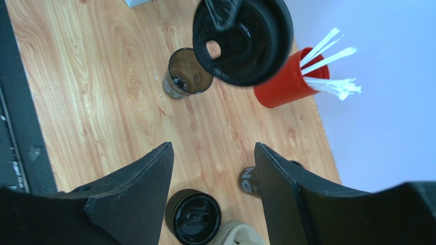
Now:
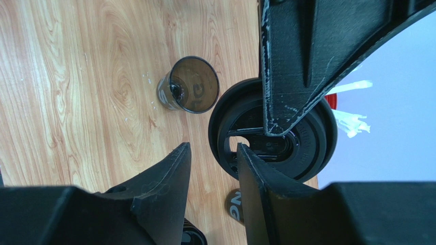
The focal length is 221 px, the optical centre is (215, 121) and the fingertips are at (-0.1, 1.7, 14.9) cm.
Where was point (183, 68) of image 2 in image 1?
[181, 62]
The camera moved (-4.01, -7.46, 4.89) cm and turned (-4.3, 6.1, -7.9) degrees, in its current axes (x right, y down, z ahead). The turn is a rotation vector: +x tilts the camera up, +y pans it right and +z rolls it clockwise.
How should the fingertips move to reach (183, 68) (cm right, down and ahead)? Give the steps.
Match in image 1: (181, 62)
Lens distortion: small
Corrected for the turn = (181, 62) rotated by (4.3, -6.1, 7.9) degrees = (165, 36)
Shift in y = 36 − 68 = -32 px
Pixels from centre = 36 − 121 = -85 px
Depth = (focal length × move down − pixels from centre × move ahead) ÷ shift = (221 × (-7.46) − (-85) × 4.89) ÷ (-32) = (-1648.66 − (-415.65)) ÷ (-32) = -1233.01 ÷ (-32) = 38.5 cm
Right of the camera = (x − centre x) × depth ÷ focal length = (183 − 215) × 38.5 ÷ 221 = -5.6 cm
Down from the camera = (y − centre y) × depth ÷ focal length = (68 − 121) × 38.5 ÷ 221 = -9.2 cm
From the fingertips = (right, down, depth) − fingertips = (-5.6, -9.2, 38.5) − (-0.1, 1.7, 14.9) = (-5.5, -10.9, 23.6) cm
Between the fingers? no
